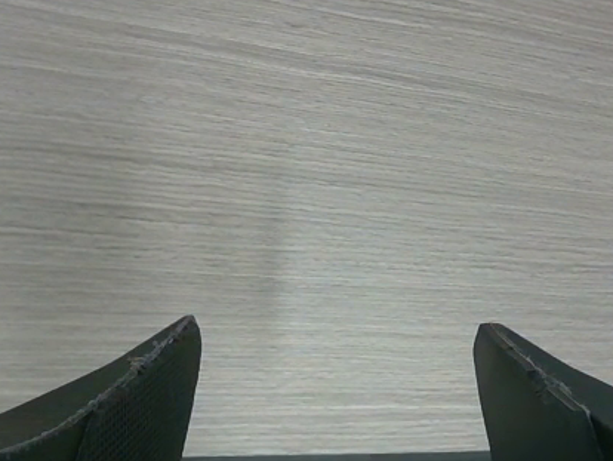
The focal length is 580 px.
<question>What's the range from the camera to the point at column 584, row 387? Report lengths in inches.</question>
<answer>3.7 in</answer>
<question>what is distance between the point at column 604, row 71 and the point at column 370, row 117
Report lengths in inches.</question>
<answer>6.7 in</answer>
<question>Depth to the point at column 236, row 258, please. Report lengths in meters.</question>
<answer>0.328 m</answer>
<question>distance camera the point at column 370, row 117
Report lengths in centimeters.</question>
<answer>34.5 cm</answer>
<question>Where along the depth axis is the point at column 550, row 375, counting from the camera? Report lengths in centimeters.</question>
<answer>10.1 cm</answer>
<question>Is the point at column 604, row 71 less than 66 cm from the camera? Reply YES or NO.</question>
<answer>YES</answer>
